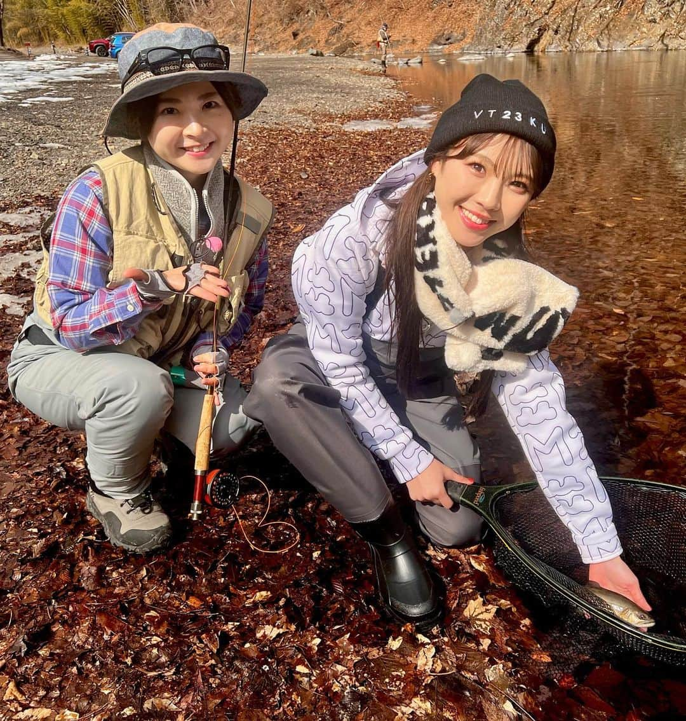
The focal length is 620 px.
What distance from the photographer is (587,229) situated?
20.5ft

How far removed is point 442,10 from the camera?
157ft

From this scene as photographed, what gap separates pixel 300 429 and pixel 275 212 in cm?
113

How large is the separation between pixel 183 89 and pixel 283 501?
174cm

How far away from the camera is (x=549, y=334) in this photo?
6.82 feet

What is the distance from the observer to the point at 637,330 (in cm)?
425

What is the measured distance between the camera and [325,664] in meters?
2.05

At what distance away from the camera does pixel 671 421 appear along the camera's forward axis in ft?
10.9

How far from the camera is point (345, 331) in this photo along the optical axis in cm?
219

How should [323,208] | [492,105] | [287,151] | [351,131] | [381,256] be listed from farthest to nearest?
[351,131]
[287,151]
[323,208]
[381,256]
[492,105]

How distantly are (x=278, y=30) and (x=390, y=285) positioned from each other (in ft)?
196

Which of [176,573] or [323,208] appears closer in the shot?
[176,573]

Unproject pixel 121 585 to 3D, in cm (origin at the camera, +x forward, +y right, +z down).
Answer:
(234, -84, 85)

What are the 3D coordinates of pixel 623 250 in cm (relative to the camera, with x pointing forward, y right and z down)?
(567, 258, -101)

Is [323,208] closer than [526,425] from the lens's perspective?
No

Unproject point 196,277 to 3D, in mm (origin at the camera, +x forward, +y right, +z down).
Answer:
(2205, -523, -296)

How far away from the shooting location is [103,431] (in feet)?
7.57

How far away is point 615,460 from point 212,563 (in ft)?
6.61

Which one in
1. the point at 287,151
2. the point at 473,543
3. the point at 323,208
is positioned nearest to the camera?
the point at 473,543

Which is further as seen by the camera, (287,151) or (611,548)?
(287,151)

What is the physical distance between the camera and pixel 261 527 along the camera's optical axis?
2.64m

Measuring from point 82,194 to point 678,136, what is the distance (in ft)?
35.5

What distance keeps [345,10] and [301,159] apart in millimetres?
49977
